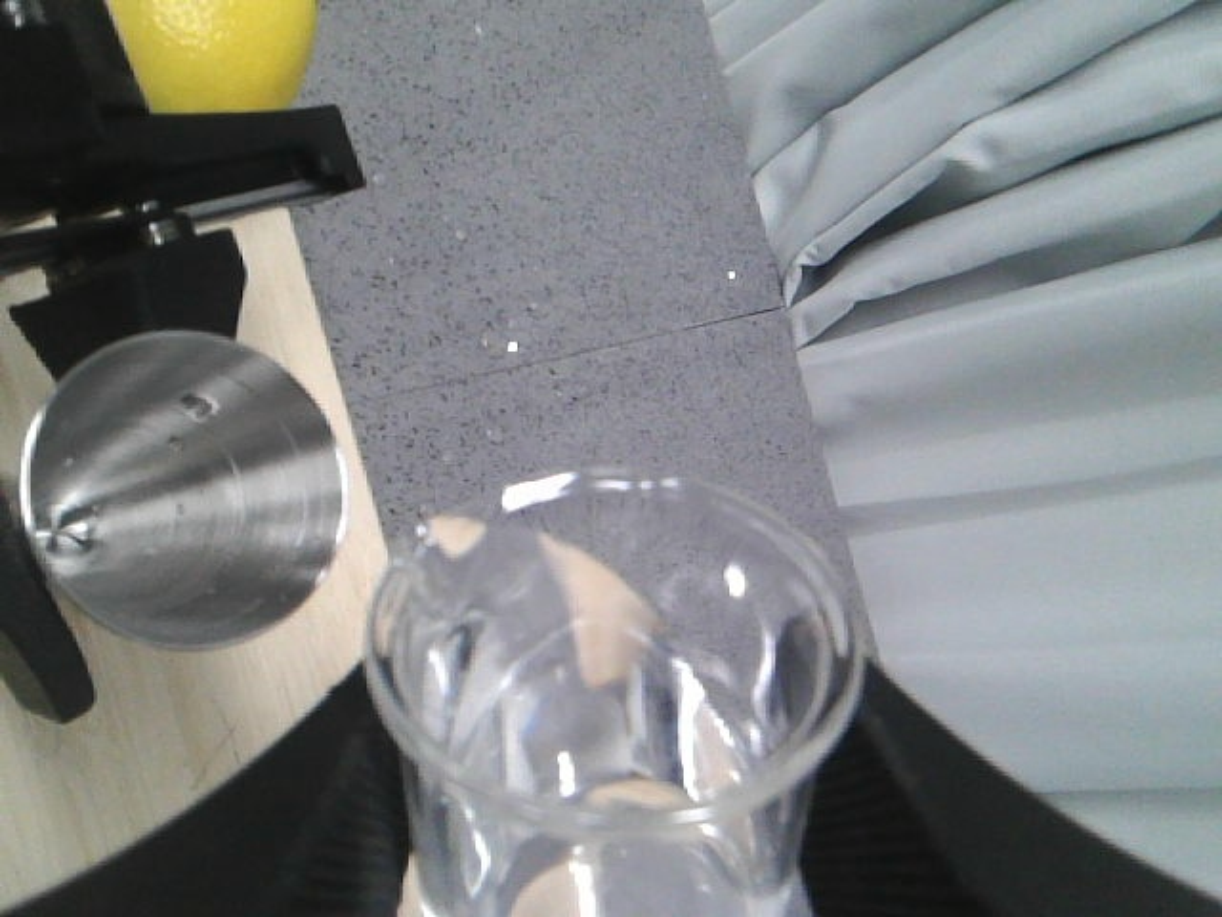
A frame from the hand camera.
1. How far is the jigger from me, looking through this camera?
about 14.5 cm
2. Would the jigger go between two walls 2.5 cm apart?
no
